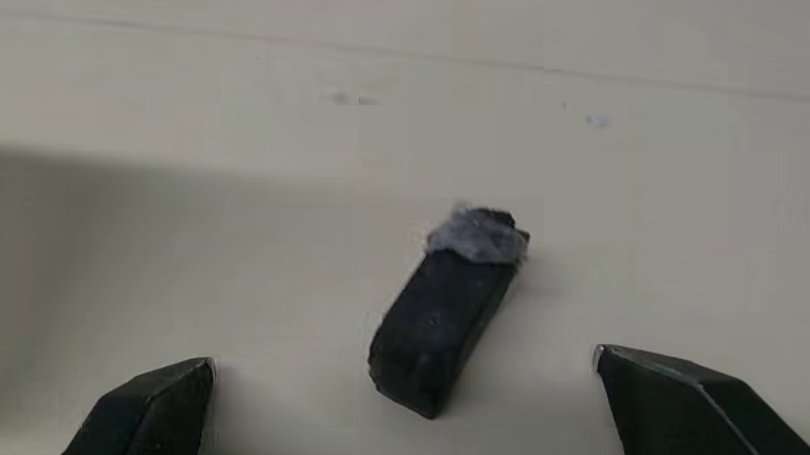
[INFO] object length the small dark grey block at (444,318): 0.039 meters
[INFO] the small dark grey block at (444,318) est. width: 0.015 meters
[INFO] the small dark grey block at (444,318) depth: 0.092 meters
